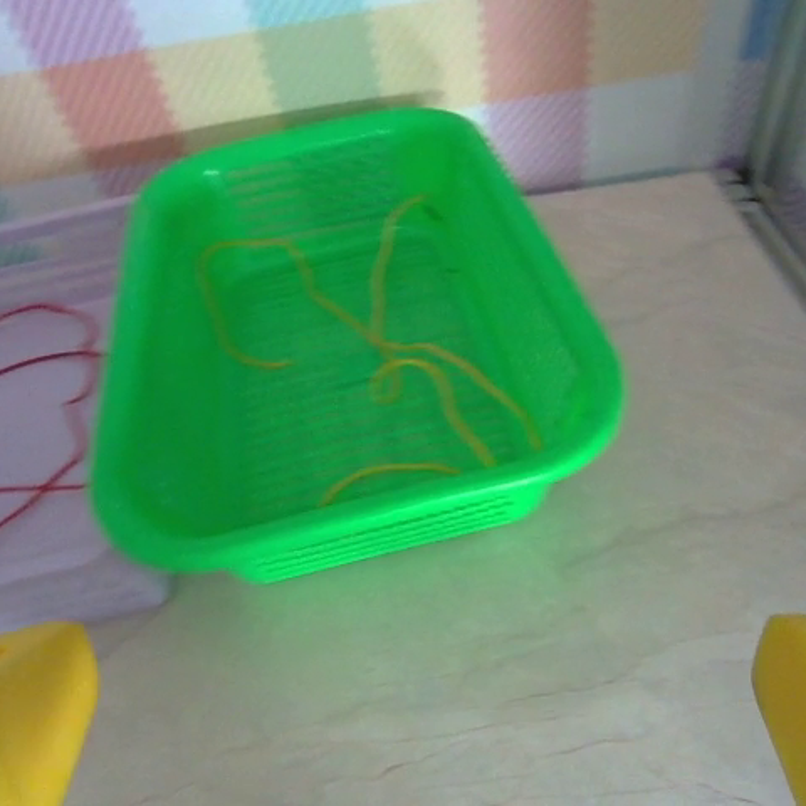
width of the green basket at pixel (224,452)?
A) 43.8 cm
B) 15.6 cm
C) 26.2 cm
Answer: C)
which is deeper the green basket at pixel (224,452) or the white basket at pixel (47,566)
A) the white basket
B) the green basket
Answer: B)
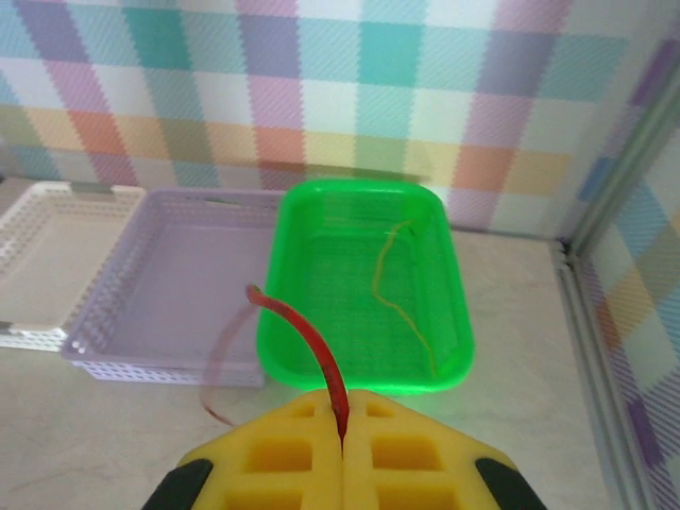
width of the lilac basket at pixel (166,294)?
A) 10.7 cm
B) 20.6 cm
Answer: B)
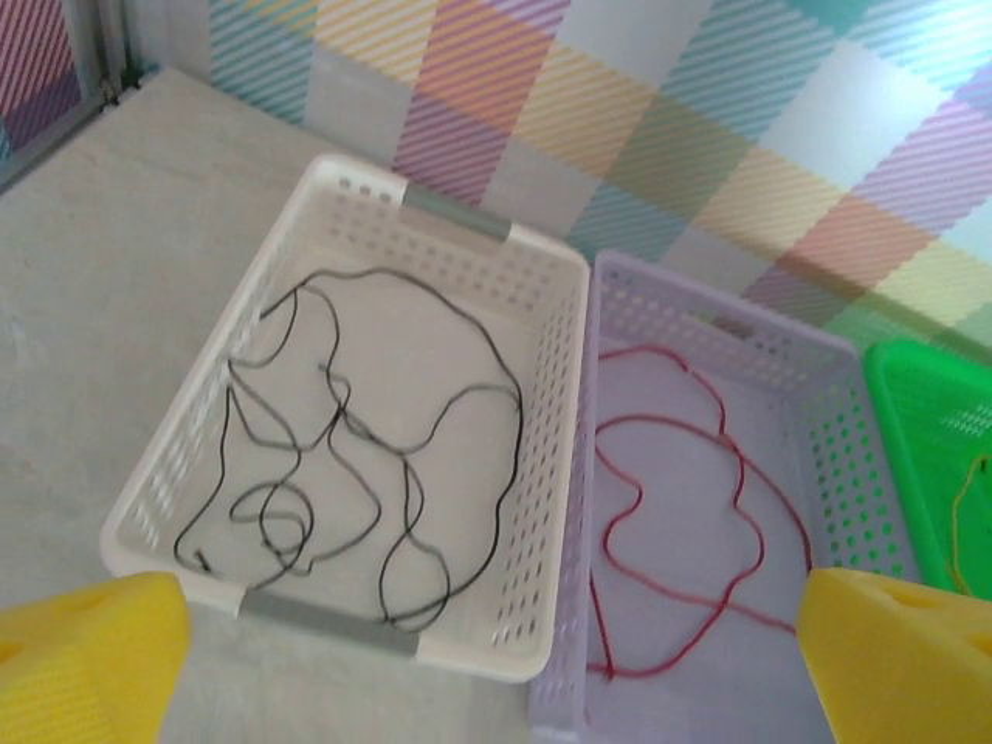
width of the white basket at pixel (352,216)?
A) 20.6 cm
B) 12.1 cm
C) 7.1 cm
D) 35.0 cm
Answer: A)
